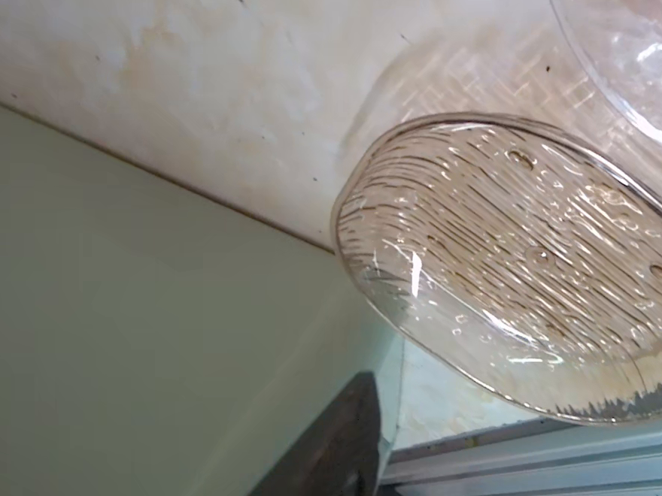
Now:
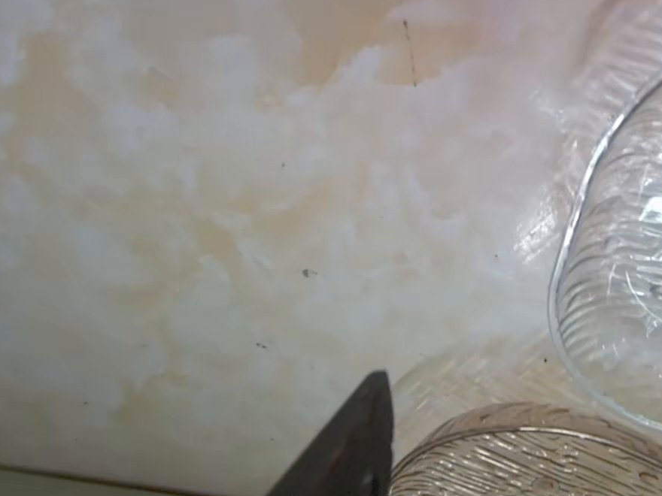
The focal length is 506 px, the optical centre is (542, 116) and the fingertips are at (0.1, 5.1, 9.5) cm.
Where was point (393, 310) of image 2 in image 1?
out of view
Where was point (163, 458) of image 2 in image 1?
[172, 142]
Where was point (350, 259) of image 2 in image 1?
out of view
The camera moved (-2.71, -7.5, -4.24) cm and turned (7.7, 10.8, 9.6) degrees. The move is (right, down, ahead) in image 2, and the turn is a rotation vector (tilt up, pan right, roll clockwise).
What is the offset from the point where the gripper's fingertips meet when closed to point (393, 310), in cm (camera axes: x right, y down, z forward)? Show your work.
Match in image 1: out of view, so can't triangulate
Depth by eye ≈ 17.5 cm
Right of the camera ≈ -5.2 cm
Down from the camera ≈ 6.3 cm
Offset = (right, down, depth) - fingertips = (-5.2, 6.3, 17.5) - (0.1, 5.1, 9.5) = (-5.3, 1.2, 8.0) cm
Is that point where the fingertips would close? no
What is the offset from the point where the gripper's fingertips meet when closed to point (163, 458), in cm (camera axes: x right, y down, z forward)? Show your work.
Match in image 1: (172, 142)
Lens distortion: small
Without the rotation = (172, 142) rotated by (-7.7, -10.8, -9.6) degrees = (5, 307)
Disparity in x = 5 - 163 = -158 px
Pixels from centre = 5 - 542 = -537 px
Depth = (focal length × move right - pixels from centre × move ahead) / disparity = (506 × (-2.71) - (-537) × (-4.24)) / (-158) = (-1371.26 - 2276.88) / (-158) = -3648.14 / (-158) = 23.1 cm
Right of the camera ≈ -17.4 cm
Down from the camera ≈ 14.6 cm
Offset = (right, down, depth) - fingertips = (-17.4, 14.6, 23.1) - (0.1, 5.1, 9.5) = (-17.5, 9.5, 13.6) cm
Is that point where the fingertips would close? no
